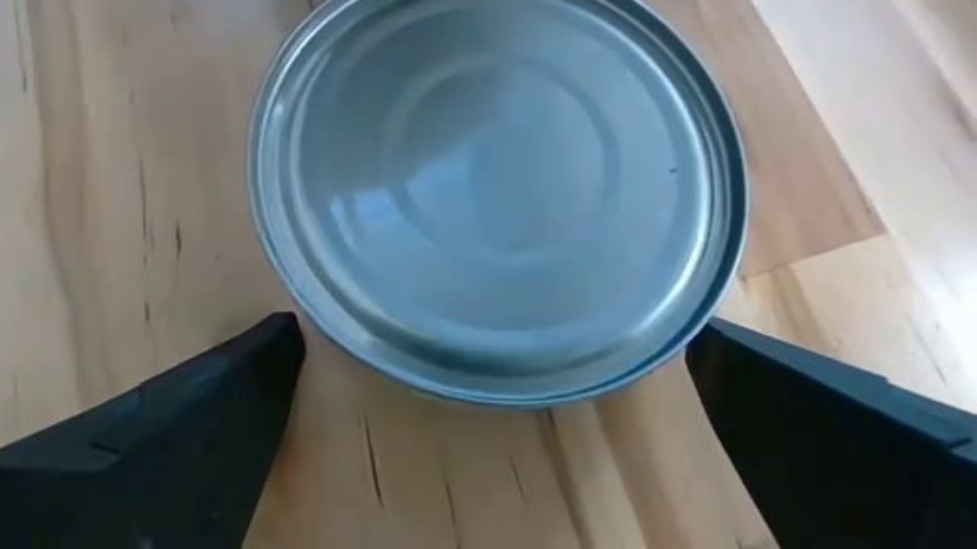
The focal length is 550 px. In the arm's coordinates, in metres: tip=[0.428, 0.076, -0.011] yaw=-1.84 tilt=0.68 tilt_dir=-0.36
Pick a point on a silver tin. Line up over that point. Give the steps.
Silver tin: at (496, 167)
Where the gripper would land: (501, 338)
Gap right in the picture ≈ -0.005 m
Gap up in the picture ≈ 0.025 m
Picture right, in the arm's axes = (cos(yaw), sin(yaw)) = (cos(-1.84), sin(-1.84)) = (-0.266, -0.964)
Picture up, in the arm's axes = (-sin(yaw), cos(yaw)) = (0.964, -0.266)
Move = gap right · picture right + gap up · picture up = -0.005 · (-0.266, -0.964) + 0.025 · (0.964, -0.266) = (0.025, -0.002) m
Target = tip + move = (0.428, 0.076) + (0.025, -0.002) = (0.453, 0.074) m
Length of the move = √(0.025² + (-0.002)²) = 0.025 m
Lined up to begin with (within 0.02 m)? 0.025 ≥ 0.02, so no
